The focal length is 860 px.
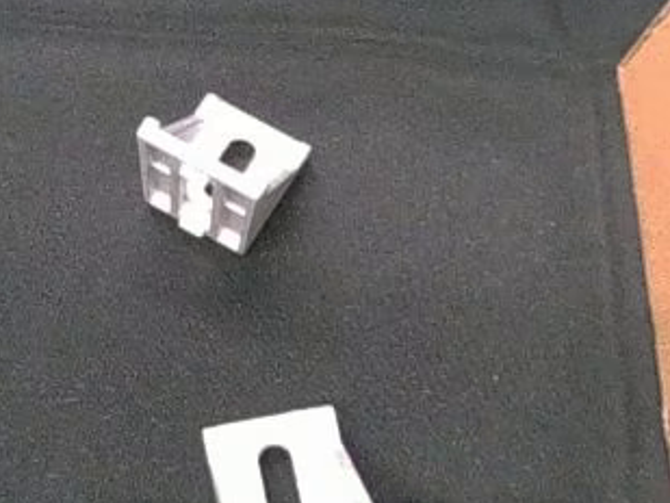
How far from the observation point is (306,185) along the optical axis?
258 millimetres

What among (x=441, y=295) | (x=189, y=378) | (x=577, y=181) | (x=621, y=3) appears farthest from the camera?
(x=621, y=3)

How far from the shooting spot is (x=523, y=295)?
258mm

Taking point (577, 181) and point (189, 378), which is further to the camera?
point (577, 181)

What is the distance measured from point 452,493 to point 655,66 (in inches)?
5.53

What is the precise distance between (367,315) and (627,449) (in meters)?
0.080

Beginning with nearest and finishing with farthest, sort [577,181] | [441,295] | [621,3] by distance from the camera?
[441,295] < [577,181] < [621,3]

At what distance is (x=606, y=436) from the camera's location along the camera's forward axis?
0.810 ft

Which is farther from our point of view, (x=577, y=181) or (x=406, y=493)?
(x=577, y=181)

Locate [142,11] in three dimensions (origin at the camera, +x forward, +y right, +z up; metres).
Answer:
(0.270, -0.062, 0.077)

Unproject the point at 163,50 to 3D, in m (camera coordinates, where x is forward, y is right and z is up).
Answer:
(0.266, -0.054, 0.063)

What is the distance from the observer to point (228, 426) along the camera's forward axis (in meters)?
0.220

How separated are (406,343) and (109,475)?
90mm

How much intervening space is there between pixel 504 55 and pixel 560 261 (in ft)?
0.236

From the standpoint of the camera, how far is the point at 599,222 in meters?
0.272

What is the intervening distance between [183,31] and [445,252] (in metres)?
0.108

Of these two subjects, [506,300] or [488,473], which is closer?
[488,473]

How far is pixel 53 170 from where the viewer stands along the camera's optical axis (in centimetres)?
24.4

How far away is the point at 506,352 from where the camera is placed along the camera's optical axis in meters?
0.250

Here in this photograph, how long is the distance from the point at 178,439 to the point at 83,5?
0.465ft

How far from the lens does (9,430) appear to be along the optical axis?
0.215m

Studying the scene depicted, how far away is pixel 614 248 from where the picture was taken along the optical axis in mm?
269

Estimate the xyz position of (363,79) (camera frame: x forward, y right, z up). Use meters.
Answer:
(0.275, 0.008, 0.054)
